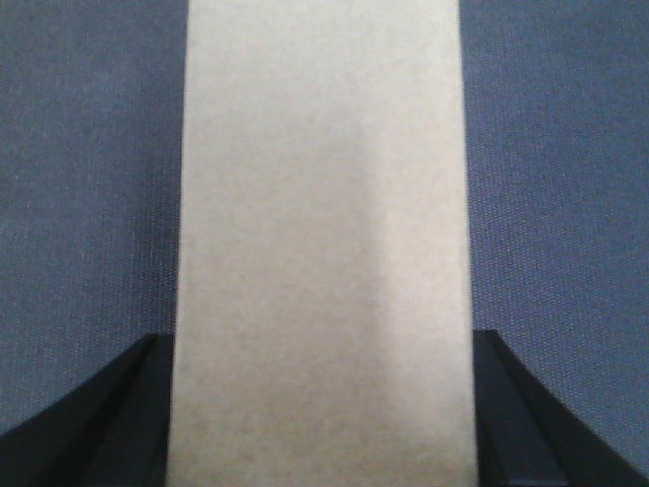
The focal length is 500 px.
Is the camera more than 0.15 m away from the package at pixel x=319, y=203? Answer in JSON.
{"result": false}
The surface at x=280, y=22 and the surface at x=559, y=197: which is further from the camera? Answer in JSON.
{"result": "surface at x=559, y=197"}
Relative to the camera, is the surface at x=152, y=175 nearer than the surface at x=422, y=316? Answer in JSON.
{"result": false}
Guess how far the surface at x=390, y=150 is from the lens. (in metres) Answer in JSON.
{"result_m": 0.085}
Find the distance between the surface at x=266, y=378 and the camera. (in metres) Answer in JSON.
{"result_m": 0.078}
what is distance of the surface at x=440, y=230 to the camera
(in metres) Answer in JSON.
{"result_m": 0.083}
